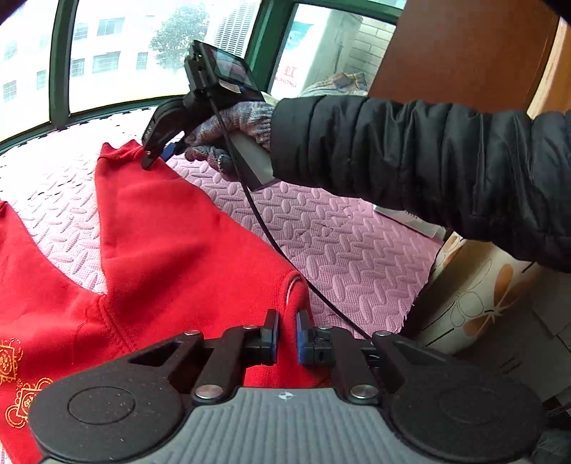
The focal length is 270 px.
Operator: Locate the red trousers with one point.
Robot: [171, 250]
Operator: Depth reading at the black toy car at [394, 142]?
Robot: not in frame
